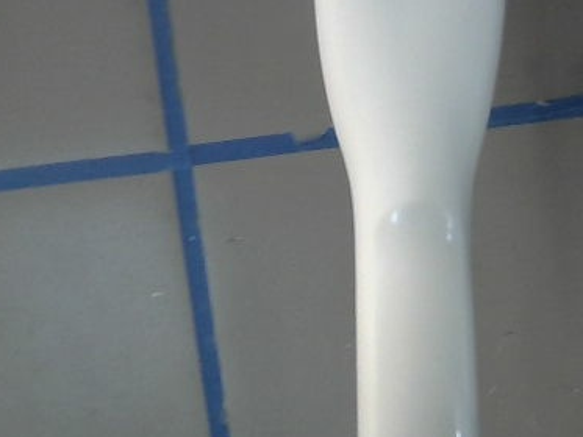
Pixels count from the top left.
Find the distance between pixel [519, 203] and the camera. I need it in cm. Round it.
Approx. 35 cm.
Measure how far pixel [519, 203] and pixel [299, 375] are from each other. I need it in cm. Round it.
Approx. 14 cm.
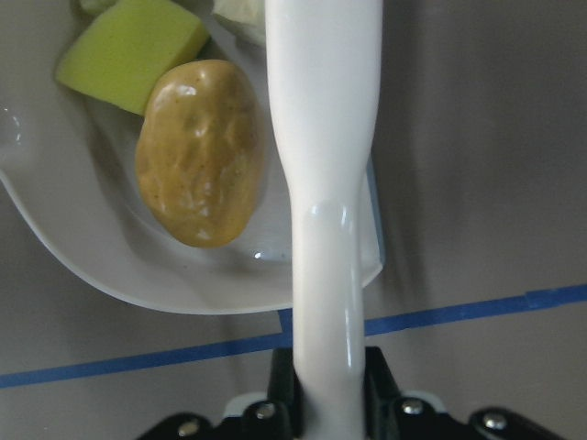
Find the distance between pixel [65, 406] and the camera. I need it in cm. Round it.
Approx. 29 cm.
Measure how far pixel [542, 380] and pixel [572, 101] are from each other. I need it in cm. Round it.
Approx. 16 cm.
